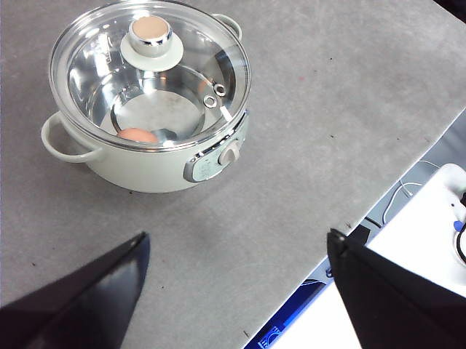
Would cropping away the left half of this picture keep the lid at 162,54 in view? no
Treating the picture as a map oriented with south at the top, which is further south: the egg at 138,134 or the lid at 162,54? the lid
